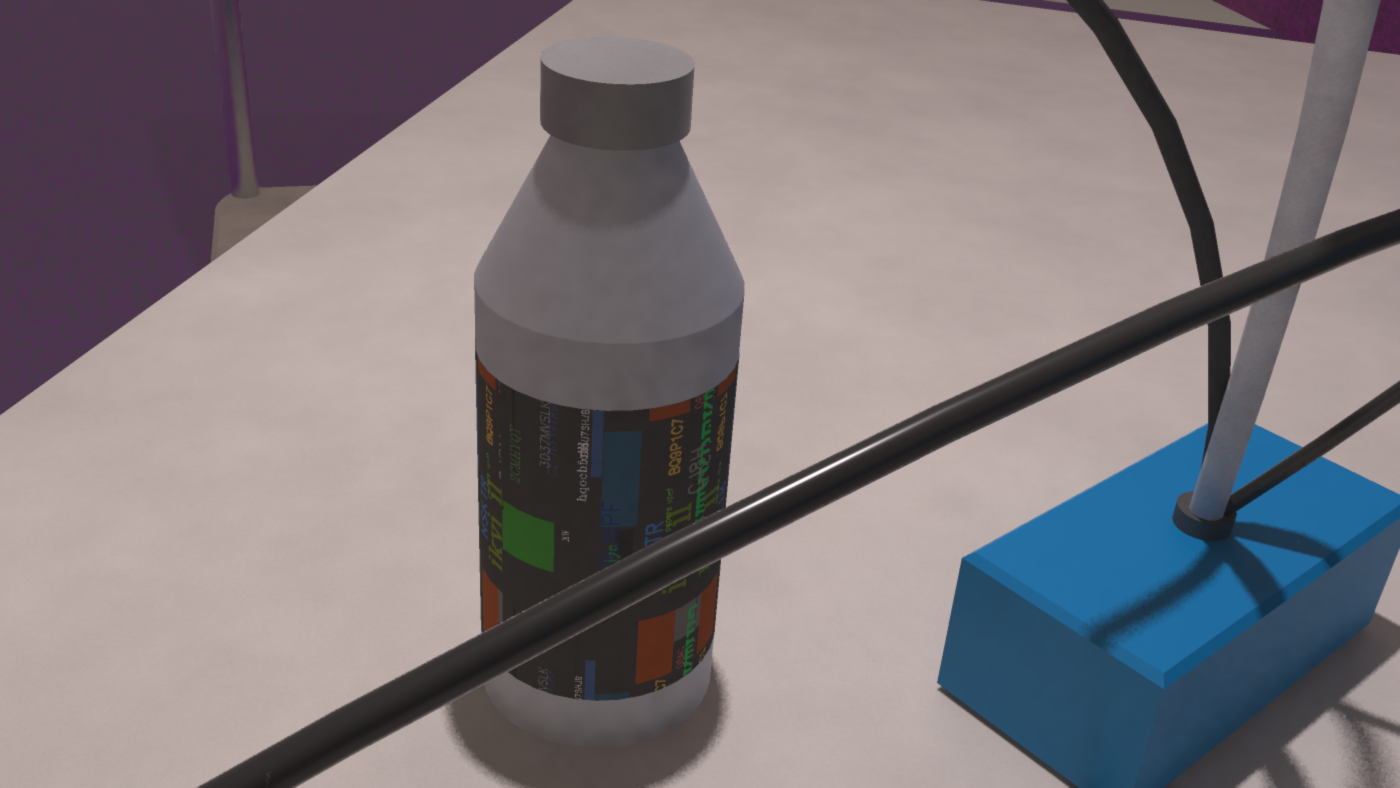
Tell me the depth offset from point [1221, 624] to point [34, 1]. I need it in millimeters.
3230 mm

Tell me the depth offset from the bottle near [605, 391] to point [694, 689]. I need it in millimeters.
58 mm

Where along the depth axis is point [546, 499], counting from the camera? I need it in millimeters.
292 mm

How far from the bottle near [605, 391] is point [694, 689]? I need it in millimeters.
93 mm

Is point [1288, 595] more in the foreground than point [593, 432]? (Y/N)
N

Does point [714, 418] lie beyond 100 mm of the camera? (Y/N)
Y

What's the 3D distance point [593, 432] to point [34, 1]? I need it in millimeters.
3798 mm

